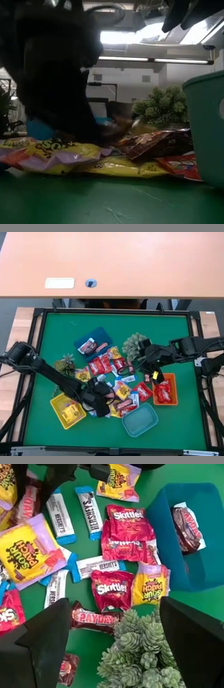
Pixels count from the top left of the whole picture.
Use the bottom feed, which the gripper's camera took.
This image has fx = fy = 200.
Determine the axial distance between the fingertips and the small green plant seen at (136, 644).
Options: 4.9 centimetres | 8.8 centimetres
8.8 centimetres
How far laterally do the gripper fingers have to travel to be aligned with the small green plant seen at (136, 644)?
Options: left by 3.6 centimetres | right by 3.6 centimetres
right by 3.6 centimetres
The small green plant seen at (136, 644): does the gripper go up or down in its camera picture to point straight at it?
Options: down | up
down
